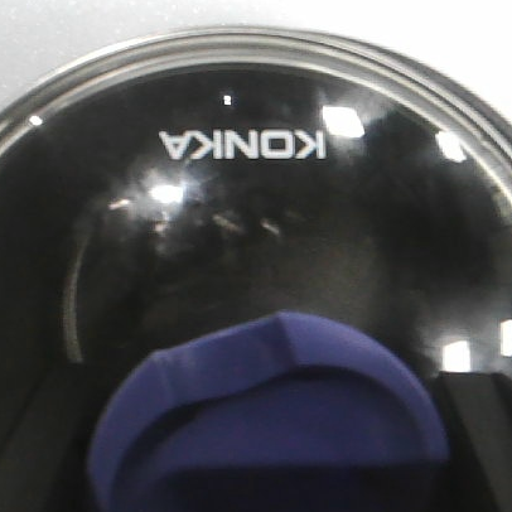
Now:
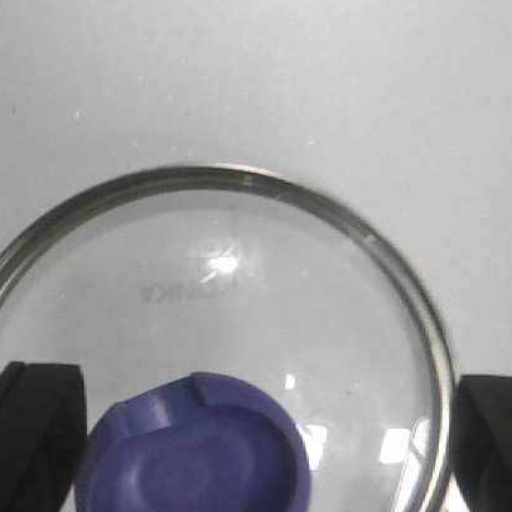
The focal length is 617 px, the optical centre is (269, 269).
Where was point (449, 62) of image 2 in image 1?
out of view
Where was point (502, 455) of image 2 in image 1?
on the gripper
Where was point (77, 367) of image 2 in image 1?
on the gripper
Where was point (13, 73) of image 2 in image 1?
out of view
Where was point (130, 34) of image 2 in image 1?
out of view
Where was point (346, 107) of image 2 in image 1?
out of view
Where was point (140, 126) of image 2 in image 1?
out of view
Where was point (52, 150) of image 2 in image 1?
out of view
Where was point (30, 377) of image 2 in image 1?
on the gripper
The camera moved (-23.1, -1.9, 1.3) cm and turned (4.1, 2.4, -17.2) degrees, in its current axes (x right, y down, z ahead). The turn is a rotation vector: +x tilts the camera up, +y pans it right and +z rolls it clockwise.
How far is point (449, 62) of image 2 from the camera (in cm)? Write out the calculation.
Match in image 1: out of view, so can't triangulate
Depth ≈ 20.9 cm
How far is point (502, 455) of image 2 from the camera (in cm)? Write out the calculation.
Match in image 1: it moves with the camera, so can't triangulate
Depth ≈ 8.6 cm
